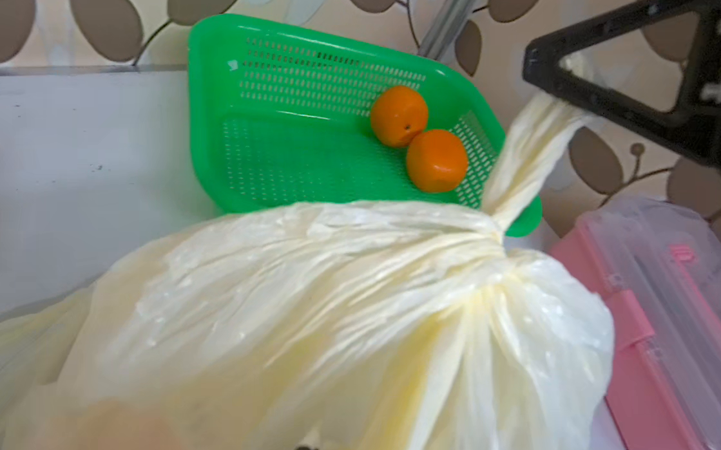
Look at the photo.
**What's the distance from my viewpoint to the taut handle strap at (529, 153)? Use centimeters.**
roughly 20 centimeters

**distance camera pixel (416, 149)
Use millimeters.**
roughly 551 millimeters

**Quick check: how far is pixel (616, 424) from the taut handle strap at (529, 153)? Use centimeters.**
roughly 41 centimeters

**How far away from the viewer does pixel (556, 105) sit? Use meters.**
roughly 0.21 meters

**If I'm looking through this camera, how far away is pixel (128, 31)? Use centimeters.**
roughly 49 centimeters

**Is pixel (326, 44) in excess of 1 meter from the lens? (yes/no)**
no

